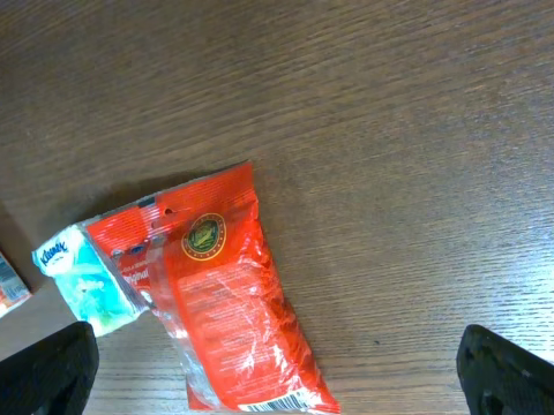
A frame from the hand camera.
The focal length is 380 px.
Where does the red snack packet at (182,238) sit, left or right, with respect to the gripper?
From what I can see, left.
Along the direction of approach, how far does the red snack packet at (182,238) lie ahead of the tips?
The red snack packet at (182,238): 4.6 in.
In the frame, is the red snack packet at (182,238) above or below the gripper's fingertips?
In the frame, the red snack packet at (182,238) is above the gripper's fingertips.
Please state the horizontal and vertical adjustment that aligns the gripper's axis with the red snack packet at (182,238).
Go 2.2 in to the left and 1.4 in down.
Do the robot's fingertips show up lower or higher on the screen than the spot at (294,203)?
In the shot, the robot's fingertips appear lower than the spot at (294,203).
